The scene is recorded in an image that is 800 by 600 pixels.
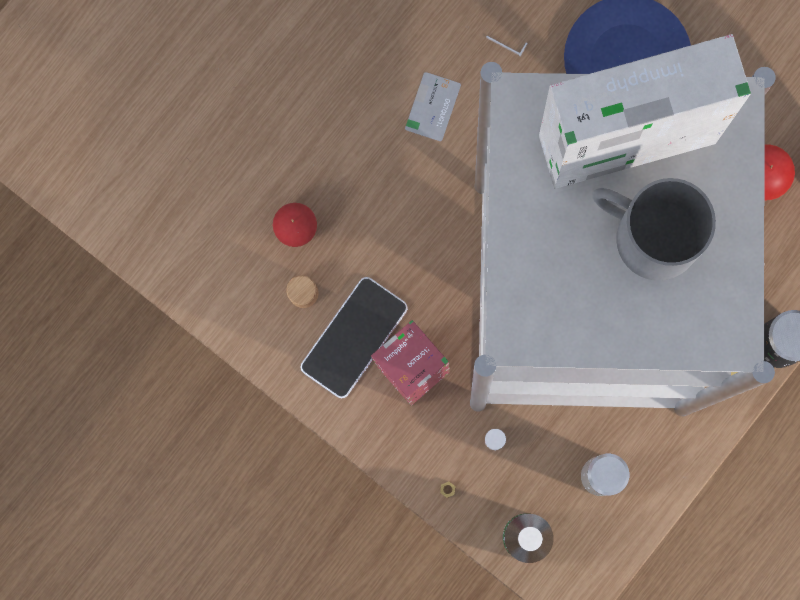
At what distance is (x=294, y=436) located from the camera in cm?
315.7

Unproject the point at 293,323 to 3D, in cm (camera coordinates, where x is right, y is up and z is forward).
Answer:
(-14.5, -3.2, 244.8)

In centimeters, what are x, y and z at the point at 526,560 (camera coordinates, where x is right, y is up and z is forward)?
(16.2, -33.3, 229.6)

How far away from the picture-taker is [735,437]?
2.411 metres

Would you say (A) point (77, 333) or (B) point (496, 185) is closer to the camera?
(B) point (496, 185)

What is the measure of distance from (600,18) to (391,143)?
1.100 ft

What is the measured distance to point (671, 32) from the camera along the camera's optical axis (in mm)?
2465

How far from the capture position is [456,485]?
2415 mm

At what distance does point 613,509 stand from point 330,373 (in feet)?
1.384

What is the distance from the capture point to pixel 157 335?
10.450ft

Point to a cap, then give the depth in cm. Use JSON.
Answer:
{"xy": [495, 439], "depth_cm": 239.5}

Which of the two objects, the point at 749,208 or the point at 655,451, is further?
the point at 655,451

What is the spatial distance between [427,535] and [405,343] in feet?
3.095

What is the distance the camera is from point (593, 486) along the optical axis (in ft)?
7.476

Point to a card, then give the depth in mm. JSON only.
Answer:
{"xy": [433, 106], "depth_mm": 2475}

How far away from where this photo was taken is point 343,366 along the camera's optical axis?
7.974ft

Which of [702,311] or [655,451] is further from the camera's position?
[655,451]

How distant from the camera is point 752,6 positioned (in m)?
2.478

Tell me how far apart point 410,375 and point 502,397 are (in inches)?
8.39
